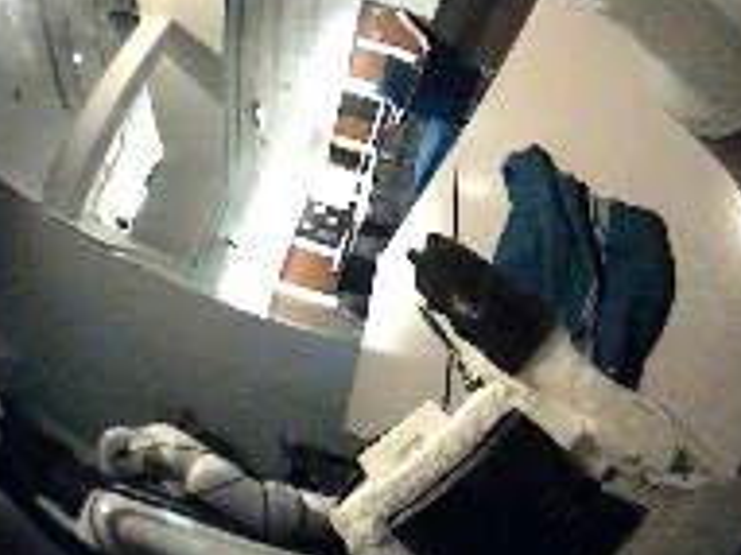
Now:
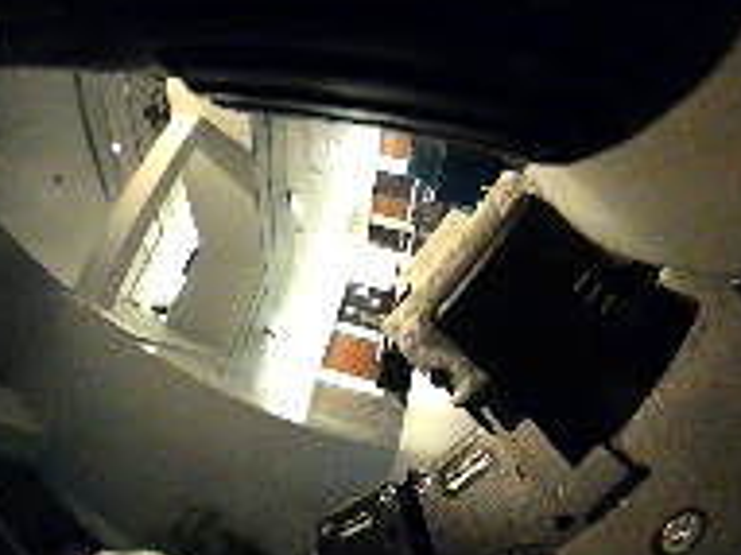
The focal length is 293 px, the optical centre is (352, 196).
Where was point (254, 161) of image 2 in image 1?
[223, 68]
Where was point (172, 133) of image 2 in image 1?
[141, 38]
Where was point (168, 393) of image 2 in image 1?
[139, 297]
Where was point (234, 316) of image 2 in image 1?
[198, 226]
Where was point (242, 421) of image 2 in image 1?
[210, 319]
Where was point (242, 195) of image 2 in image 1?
[210, 103]
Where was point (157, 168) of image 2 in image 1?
[122, 75]
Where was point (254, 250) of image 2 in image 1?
[219, 160]
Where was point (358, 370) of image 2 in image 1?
[314, 283]
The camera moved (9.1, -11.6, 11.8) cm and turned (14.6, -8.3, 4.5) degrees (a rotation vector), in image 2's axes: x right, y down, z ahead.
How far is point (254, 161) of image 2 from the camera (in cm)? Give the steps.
In image 1: (223, 68)
Lens distortion: too large to triangulate
Depth ≈ 361.2 cm
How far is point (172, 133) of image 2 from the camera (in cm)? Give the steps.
In image 1: (141, 38)
Lens distortion: too large to triangulate
Depth ≈ 323.8 cm
